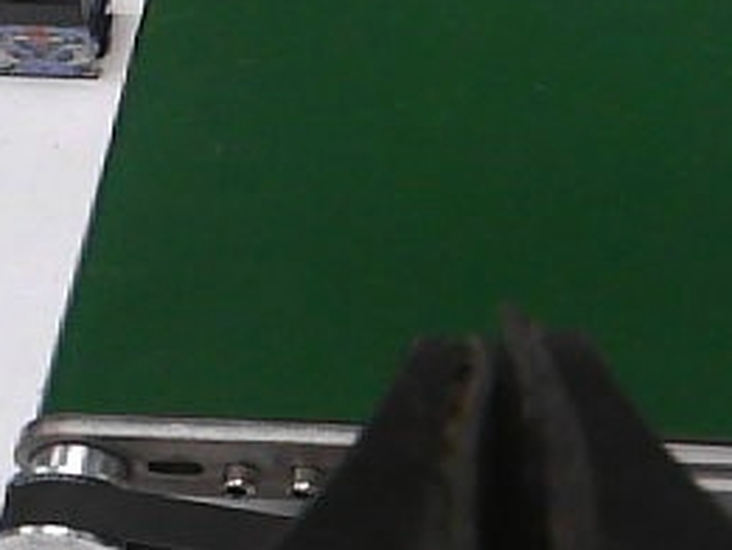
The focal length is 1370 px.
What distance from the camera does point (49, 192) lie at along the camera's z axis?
0.414 metres

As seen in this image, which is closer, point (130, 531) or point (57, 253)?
point (130, 531)

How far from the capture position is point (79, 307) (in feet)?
1.033

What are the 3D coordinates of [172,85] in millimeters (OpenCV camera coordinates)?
(-49, -48, 349)

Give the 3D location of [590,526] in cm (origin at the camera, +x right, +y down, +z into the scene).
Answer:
(1.3, 1.5, 8.3)

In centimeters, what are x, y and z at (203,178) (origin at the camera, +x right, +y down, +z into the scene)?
(-3.9, -2.3, 33.4)

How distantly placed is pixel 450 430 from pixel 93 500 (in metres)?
0.202

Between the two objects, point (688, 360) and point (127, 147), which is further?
point (127, 147)

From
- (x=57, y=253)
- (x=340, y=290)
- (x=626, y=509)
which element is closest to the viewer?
(x=626, y=509)

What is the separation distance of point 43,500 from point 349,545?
21.5cm

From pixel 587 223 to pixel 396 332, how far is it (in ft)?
0.176

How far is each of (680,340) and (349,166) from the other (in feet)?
0.293

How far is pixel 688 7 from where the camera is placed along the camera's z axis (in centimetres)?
35.9

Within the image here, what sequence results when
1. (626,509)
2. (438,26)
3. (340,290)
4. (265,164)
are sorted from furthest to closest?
(438,26) → (265,164) → (340,290) → (626,509)

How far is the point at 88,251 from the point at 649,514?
25.4cm

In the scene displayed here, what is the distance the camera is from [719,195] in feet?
1.069

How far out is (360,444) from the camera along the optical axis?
98mm

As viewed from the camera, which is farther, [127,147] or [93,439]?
[127,147]

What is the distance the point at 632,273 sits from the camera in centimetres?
31.5

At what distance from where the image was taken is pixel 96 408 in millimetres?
300

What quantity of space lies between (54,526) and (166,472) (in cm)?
2.8

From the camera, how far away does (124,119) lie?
0.345 metres

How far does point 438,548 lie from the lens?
0.270 feet
